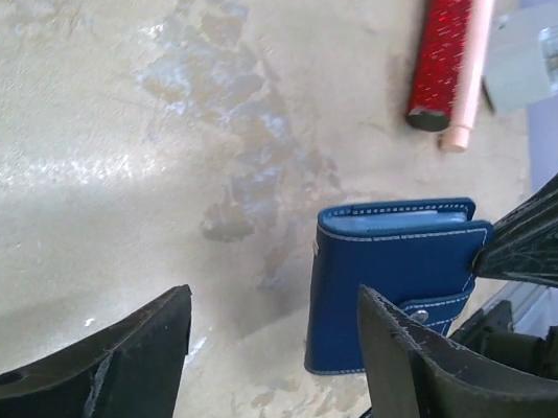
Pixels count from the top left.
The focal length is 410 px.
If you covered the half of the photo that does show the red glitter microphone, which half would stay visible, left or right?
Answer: left
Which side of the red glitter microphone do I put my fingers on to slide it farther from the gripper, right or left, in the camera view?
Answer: left
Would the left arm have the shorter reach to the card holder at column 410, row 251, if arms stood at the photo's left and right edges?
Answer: no
